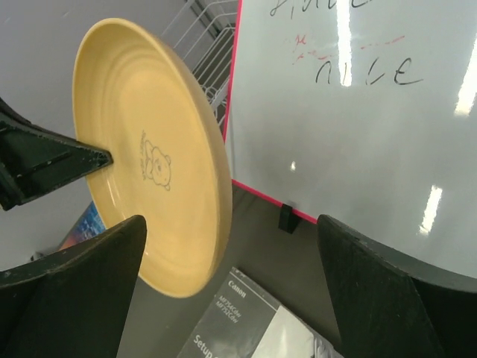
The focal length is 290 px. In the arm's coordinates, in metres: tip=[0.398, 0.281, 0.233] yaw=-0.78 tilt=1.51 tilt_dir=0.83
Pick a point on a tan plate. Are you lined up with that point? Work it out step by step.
Tan plate: at (141, 107)
Where the gripper would land, going straight down: (231, 221)
Error right in the image ≈ -0.067 m
Error up in the image ≈ 0.103 m
Image right, in the arm's axes = (cos(yaw), sin(yaw)) = (cos(-0.78), sin(-0.78)) = (0.711, -0.703)
Image up, in the arm's axes = (-sin(yaw), cos(yaw)) = (0.703, 0.711)
Move = error right × image right + error up × image up = -0.067 × (0.711, -0.703) + 0.103 × (0.703, 0.711) = (0.025, 0.120) m
New position = tip + move = (0.398, 0.281) + (0.025, 0.120) = (0.423, 0.401) m
Distance to move = √(0.025² + 0.120²) = 0.123 m
Lined up (within 0.02 m)? 0.123 ≥ 0.02, so no
